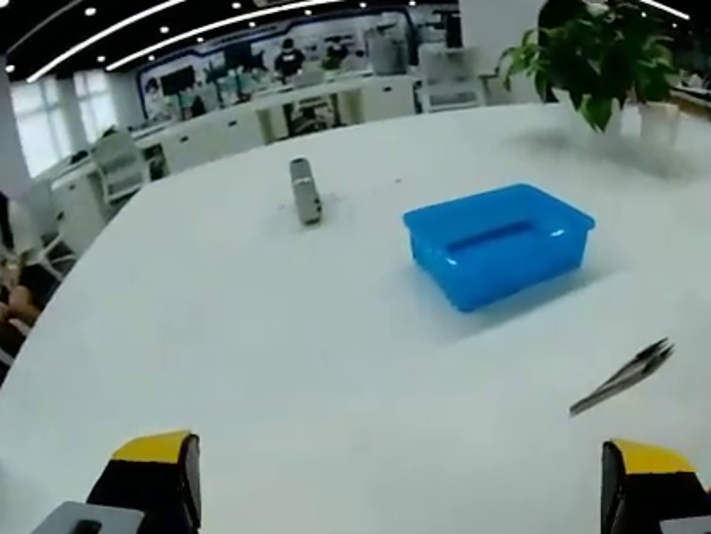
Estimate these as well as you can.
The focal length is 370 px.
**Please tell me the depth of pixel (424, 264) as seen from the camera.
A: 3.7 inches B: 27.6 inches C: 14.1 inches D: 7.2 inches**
C

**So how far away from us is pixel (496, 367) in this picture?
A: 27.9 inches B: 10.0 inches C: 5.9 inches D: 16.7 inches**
B

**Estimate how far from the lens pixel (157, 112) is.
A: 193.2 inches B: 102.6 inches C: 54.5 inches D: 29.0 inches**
A

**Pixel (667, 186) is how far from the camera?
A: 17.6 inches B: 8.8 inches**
A

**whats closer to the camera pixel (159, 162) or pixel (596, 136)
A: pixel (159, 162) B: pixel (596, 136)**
B

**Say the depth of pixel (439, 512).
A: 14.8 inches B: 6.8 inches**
B

